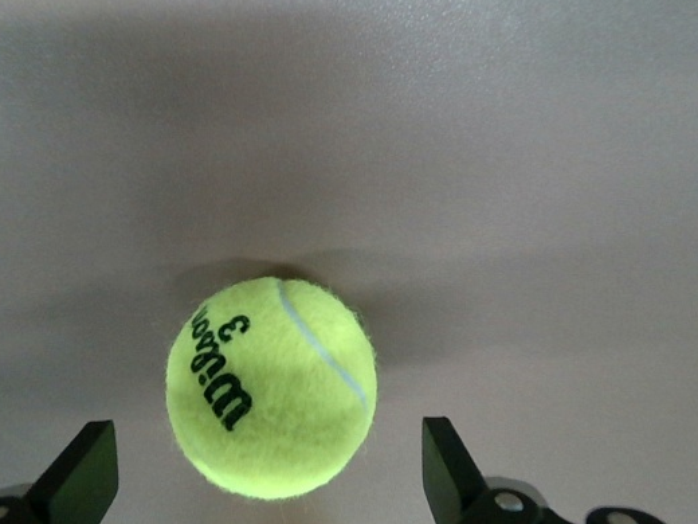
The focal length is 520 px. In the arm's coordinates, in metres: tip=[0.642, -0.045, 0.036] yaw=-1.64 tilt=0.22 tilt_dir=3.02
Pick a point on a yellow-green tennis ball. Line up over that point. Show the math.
Yellow-green tennis ball: at (271, 386)
Spot straight below the gripper: (269, 427)
Error right in the picture: about 0.002 m
Error up in the picture: about 0.025 m
Picture right, in the arm's axes = (cos(yaw), sin(yaw)) = (cos(-1.64), sin(-1.64)) = (-0.069, -0.998)
Picture up, in the arm's axes = (-sin(yaw), cos(yaw)) = (0.998, -0.069)
Move = error right * picture right + error up * picture up = 0.002 * (-0.069, -0.998) + 0.025 * (0.998, -0.069) = (0.025, -0.004) m
Target = tip + move = (0.642, -0.045) + (0.025, -0.004) = (0.667, -0.049) m
Length of the move = sqrt(0.025^2 + (-0.004)^2) = 0.025 m
Lined up before moving (within 0.02 m)? 0.025 >= 0.02, so no
